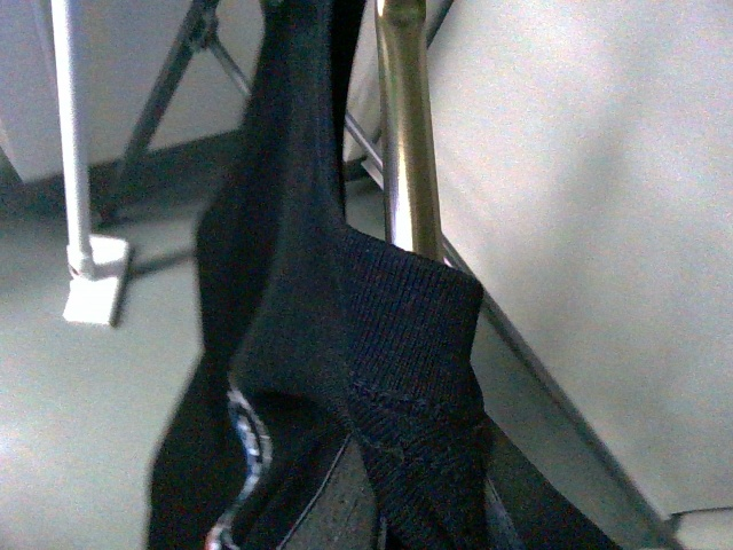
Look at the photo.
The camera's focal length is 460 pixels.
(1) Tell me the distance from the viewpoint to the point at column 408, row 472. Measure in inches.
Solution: About 2.6 in.
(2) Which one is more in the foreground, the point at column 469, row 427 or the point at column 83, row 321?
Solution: The point at column 469, row 427.
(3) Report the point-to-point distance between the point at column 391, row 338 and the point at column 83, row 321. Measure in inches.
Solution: About 41.8 in.
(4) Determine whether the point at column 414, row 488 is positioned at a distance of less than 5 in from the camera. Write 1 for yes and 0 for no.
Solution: 1
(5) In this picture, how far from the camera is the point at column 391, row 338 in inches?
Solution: About 2.7 in.
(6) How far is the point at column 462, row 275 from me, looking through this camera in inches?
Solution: About 2.8 in.
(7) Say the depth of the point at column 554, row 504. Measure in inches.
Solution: About 2.5 in.
